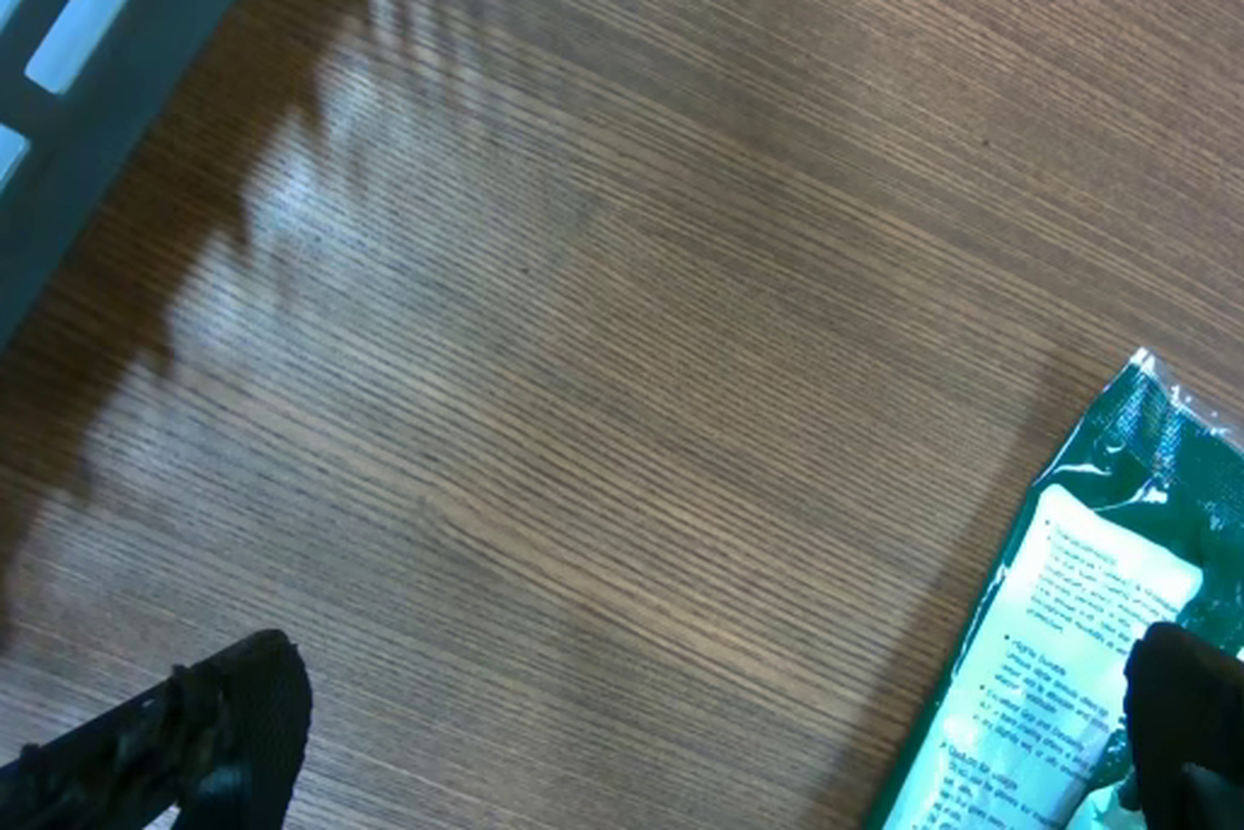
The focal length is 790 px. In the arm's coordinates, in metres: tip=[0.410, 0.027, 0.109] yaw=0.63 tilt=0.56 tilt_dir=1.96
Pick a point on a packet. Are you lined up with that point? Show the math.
Packet: pixel (1177, 528)
Spot straight below the gripper: (649, 557)
Gap right in the picture ≈ 0.151 m
Gap up in the picture ≈ 0.008 m
Picture right, in the arm's axes = (cos(yaw), sin(yaw)) = (cos(0.63), sin(0.63)) = (0.808, 0.589)
Picture up, in the arm's axes = (-sin(yaw), cos(yaw)) = (-0.589, 0.808)
Move = gap right × picture right + gap up × picture up = 0.151 × (0.808, 0.589) + 0.008 × (-0.589, 0.808) = (0.117, 0.095) m
Goal = tip + move = (0.410, 0.027) + (0.117, 0.095) = (0.527, 0.122) m
Length of the move = √(0.117² + 0.095²) = 0.151 m
Lined up (within 0.02 m)? 0.151 ≥ 0.02, so no
